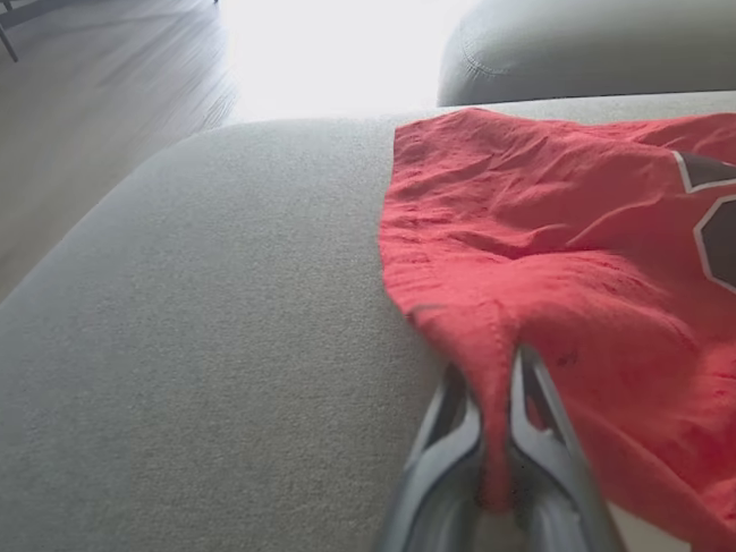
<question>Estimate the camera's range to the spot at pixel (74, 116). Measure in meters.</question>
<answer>1.53</answer>
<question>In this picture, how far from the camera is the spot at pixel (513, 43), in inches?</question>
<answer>22</answer>
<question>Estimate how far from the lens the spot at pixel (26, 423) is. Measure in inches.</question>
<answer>10</answer>
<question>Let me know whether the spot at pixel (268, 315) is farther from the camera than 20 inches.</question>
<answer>Nope</answer>
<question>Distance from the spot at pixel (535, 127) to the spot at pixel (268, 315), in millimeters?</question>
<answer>163</answer>
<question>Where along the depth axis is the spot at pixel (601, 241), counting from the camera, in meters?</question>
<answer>0.22</answer>
